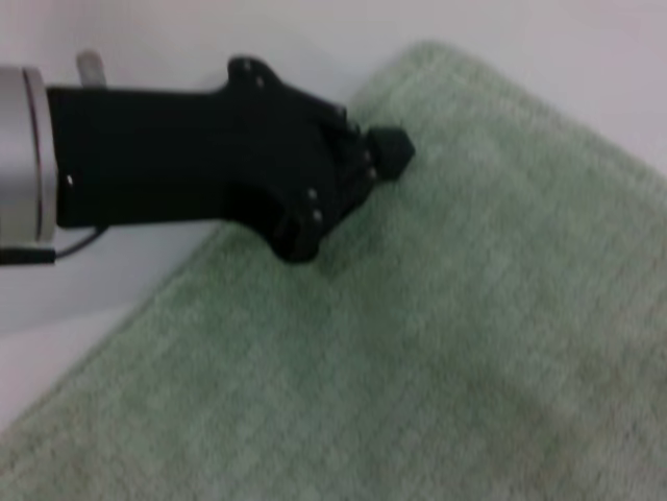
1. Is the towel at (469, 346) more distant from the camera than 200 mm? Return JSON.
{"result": true}
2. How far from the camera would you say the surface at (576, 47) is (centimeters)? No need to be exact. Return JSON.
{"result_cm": 31}
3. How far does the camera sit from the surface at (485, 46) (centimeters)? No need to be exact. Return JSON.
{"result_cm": 31}
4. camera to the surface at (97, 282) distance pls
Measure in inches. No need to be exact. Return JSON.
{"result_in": 11}
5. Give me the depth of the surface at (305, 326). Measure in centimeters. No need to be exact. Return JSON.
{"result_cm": 25}
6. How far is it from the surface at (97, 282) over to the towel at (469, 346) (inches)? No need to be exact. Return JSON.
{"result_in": 6}
